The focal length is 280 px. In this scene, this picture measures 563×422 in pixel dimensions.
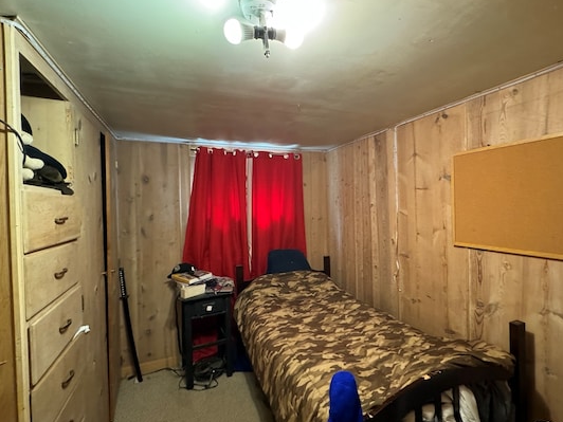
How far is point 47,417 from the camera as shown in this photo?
1167 mm

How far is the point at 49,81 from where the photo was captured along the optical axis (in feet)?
4.37

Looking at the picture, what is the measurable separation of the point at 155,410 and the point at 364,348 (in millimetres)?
1818

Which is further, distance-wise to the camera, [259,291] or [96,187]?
[259,291]

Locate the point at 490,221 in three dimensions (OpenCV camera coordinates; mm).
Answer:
(1308, 66, 1633)

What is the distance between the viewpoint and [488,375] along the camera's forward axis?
4.15 ft

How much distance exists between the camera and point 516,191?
58.5 inches

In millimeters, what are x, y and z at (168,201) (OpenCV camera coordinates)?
(-1175, -103, 3060)

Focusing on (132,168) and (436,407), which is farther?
(132,168)

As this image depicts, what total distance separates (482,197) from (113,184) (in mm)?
3004

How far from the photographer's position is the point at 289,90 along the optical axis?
1635 mm

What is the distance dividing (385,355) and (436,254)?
0.87 metres

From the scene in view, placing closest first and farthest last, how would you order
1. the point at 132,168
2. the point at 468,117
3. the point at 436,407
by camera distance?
the point at 436,407, the point at 468,117, the point at 132,168

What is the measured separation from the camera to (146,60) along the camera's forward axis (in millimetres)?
1327

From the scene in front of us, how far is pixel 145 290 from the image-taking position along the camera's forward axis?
298 centimetres

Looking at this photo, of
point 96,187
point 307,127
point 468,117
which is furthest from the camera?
point 307,127

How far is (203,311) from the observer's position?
2.70 metres

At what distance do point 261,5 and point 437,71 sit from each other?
3.33 ft

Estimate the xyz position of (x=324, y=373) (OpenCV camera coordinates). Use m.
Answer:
(0.24, 0.90, 1.53)

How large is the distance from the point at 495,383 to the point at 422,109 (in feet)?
5.77

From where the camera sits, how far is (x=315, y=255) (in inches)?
141

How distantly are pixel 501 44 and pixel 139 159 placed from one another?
301 centimetres
